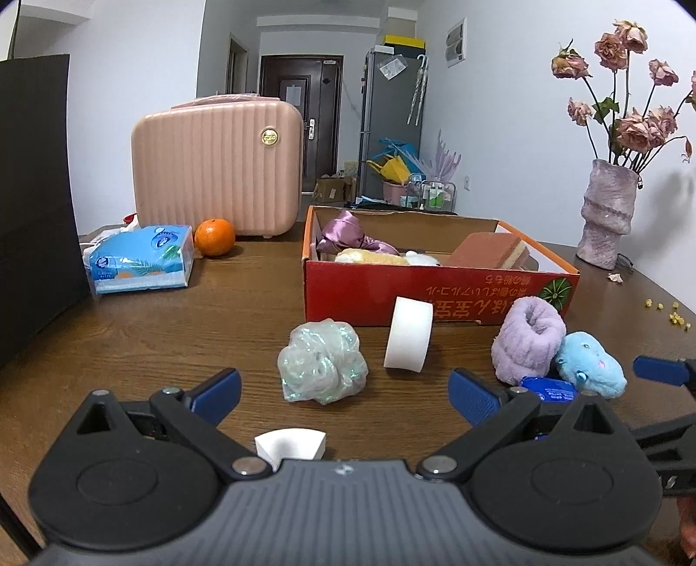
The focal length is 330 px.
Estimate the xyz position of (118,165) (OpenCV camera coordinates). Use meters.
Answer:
(-2.042, -1.129, 2.242)

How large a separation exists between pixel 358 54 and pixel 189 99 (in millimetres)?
2769

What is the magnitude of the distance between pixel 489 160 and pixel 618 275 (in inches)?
48.92

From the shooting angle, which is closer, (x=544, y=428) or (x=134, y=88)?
(x=544, y=428)

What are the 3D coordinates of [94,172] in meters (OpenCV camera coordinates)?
(-2.373, -1.117, 2.229)

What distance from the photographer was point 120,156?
7.232 feet

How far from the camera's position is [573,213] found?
912 millimetres

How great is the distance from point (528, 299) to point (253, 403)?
0.269m

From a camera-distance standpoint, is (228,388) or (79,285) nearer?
(228,388)

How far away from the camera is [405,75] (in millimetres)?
2478

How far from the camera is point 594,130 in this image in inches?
28.92

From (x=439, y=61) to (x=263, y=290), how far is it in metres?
2.698

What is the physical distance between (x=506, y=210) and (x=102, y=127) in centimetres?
323.5

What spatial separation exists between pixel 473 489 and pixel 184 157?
1.810 feet

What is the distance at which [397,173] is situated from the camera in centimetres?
251.6

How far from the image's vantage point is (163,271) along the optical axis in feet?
1.139

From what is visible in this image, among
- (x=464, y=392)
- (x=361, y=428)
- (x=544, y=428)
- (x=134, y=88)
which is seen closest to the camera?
(x=544, y=428)

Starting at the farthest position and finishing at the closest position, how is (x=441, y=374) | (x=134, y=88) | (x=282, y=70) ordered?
(x=282, y=70) → (x=134, y=88) → (x=441, y=374)

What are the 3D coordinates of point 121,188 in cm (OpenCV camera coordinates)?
(-205.0, -93.8, 234.2)

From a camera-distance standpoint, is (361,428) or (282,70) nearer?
(361,428)

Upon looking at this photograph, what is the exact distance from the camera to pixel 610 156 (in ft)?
1.559

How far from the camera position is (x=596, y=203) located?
531 millimetres

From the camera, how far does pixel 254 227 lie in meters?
0.517
